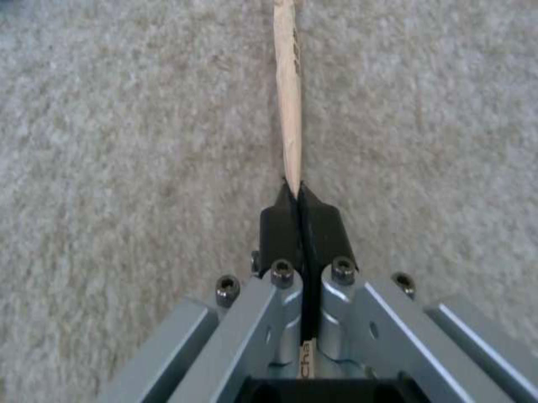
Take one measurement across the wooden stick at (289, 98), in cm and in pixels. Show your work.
Real size ≈ 1.1 cm
Edges: (278, 99), (300, 98)
Size in the image = √((300 − 278)² + (99 − 98)²) = 22 px
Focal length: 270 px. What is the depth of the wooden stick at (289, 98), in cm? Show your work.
Depth = focal length × real size ÷ size in the image = 270 × 1.1 ÷ 22 = 13.5 cm
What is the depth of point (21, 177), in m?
0.14
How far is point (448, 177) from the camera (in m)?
0.12
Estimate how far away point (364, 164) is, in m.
0.13
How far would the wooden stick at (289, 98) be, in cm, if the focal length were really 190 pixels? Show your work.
Depth = focal length × real size ÷ size in the image = 190 × 1.1 ÷ 22 = 9.5 cm
